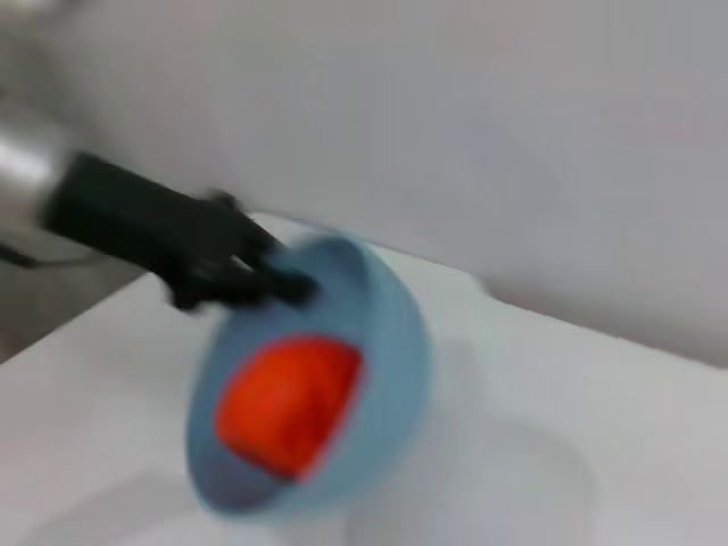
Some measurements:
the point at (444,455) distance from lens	46.2cm
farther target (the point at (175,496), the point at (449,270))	The point at (449,270)
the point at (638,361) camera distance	50.1cm
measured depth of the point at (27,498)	54.5cm
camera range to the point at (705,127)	45.3cm
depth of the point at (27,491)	55.2cm
